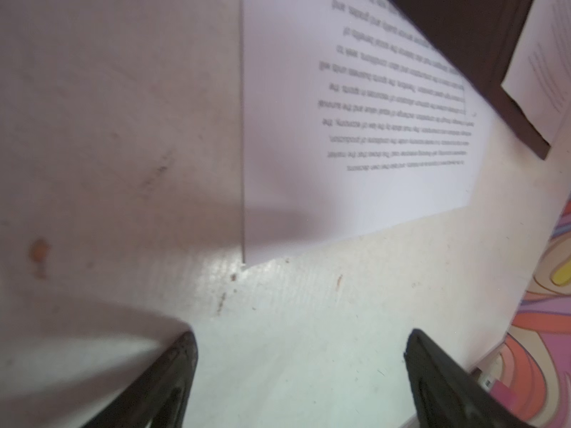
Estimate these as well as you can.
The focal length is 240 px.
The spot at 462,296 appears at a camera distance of 10.8 inches.
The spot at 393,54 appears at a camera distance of 4.2 inches.
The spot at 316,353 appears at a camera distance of 5.8 inches.
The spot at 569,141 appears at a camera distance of 13.1 inches.
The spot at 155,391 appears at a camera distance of 2.8 inches.
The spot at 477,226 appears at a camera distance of 9.1 inches.
